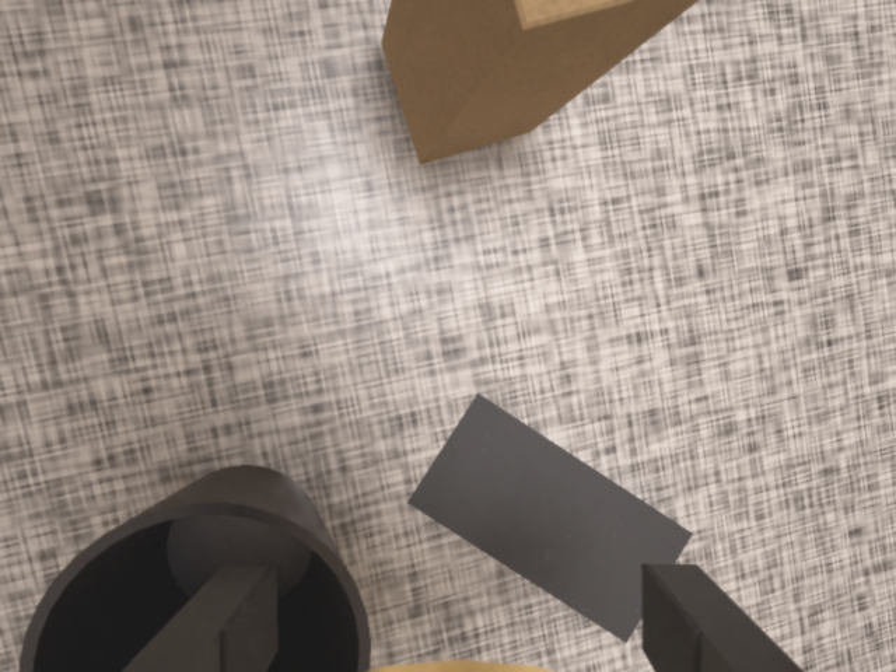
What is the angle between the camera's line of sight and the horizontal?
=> 78 degrees.
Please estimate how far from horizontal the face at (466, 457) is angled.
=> 9 degrees.
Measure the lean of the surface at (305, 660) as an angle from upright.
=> 9 degrees.
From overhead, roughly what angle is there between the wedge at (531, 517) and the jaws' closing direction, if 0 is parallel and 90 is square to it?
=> 34 degrees.
